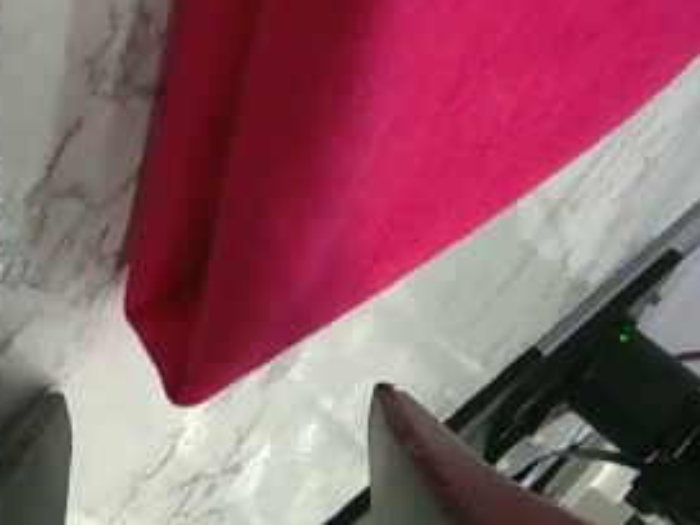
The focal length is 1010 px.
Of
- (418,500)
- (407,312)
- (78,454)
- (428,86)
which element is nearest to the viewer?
(418,500)

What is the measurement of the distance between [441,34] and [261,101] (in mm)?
27

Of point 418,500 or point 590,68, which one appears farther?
point 590,68

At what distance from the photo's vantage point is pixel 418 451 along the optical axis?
0.117 m

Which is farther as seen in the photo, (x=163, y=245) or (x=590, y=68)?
(x=590, y=68)

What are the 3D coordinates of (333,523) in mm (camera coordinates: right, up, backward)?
(-8, -108, -418)

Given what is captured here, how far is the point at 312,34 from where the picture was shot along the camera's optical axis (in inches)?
4.22

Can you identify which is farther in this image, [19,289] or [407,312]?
[407,312]

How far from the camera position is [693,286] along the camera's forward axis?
92.3 cm

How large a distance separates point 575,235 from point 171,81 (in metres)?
0.290

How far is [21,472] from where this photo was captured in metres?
0.109

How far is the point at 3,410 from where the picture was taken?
0.137m

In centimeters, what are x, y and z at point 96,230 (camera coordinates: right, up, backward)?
(-3.2, 0.4, -12.6)

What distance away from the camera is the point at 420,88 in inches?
5.14

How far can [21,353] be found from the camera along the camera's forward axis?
131 millimetres

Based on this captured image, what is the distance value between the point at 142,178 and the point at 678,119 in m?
0.305

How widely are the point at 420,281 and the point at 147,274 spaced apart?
0.138 m

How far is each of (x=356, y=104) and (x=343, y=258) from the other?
0.032 metres

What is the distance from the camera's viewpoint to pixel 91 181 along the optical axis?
0.385 ft

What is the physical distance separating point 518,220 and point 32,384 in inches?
7.35

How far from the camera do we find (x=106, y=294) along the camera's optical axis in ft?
0.455

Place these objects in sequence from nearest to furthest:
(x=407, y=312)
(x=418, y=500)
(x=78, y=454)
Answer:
(x=418, y=500)
(x=78, y=454)
(x=407, y=312)

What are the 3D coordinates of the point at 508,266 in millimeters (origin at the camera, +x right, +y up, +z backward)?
(50, -1, -335)
